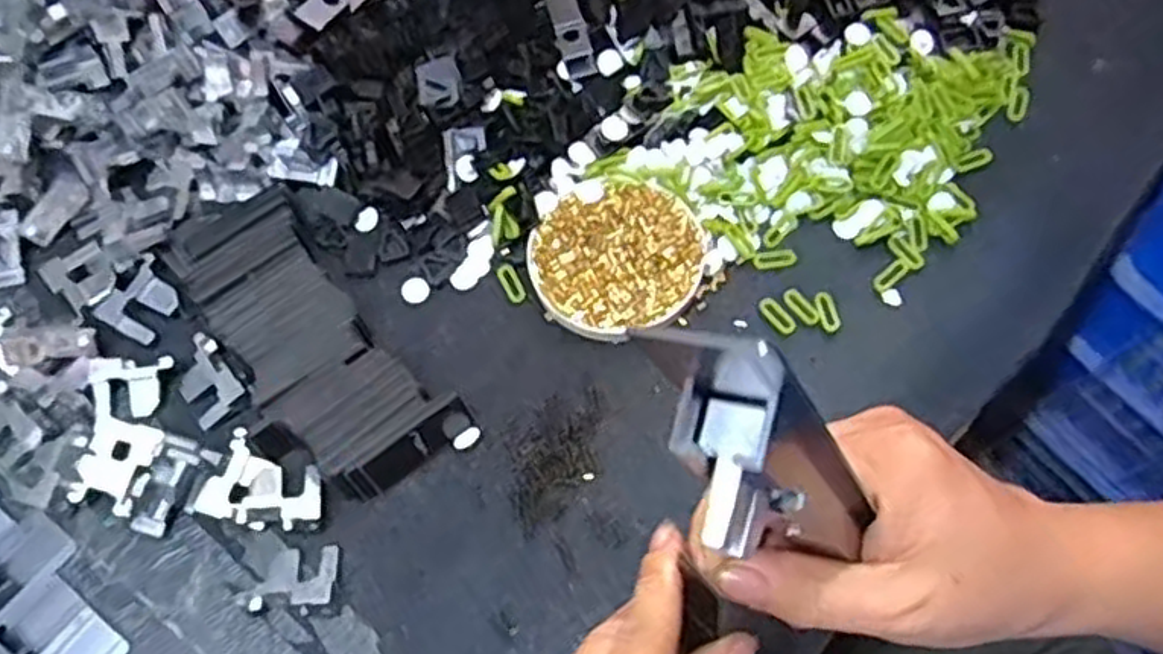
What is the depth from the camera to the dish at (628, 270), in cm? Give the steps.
Edges: (526, 261), (708, 261)
Physical size parallel to the image plane ~ 8.1 cm
Apparent size = 708 - 526 = 182 px
Focal length ~ 940 px
Depth = focal length * physical size / apparent size = 940 * 8.1 / 182 = 41.8 cm
